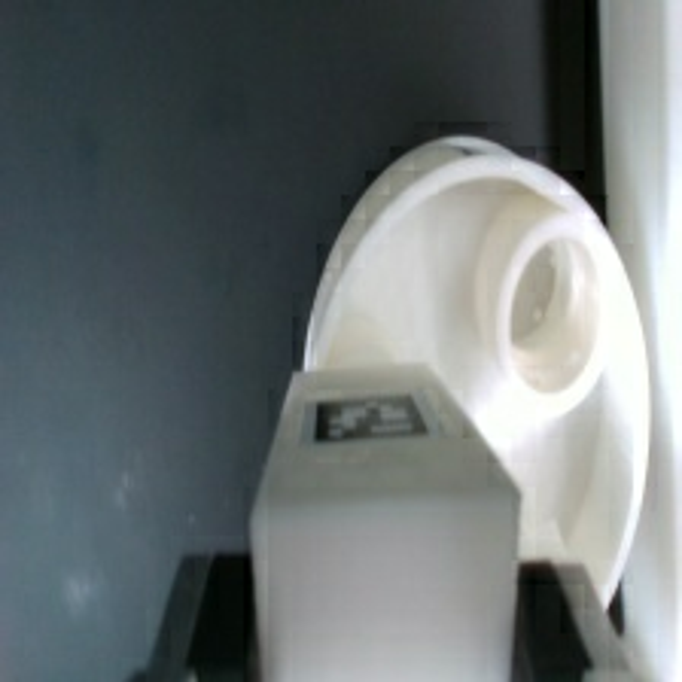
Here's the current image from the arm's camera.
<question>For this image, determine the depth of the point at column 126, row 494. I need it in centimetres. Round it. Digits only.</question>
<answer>17</answer>
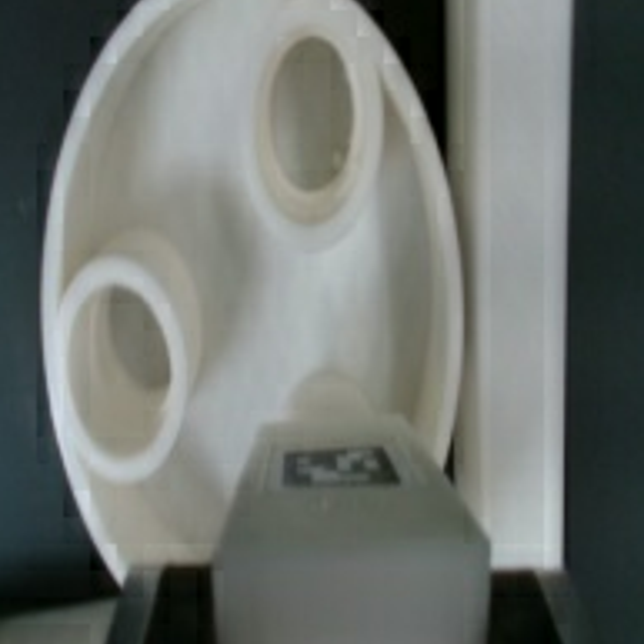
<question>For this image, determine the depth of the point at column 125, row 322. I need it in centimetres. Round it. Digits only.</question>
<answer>15</answer>
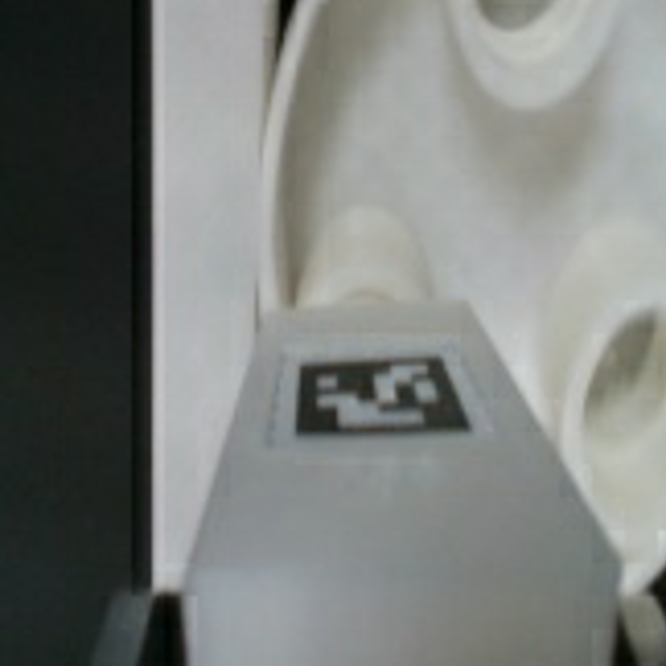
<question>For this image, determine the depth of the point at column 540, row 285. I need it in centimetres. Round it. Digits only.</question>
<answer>15</answer>
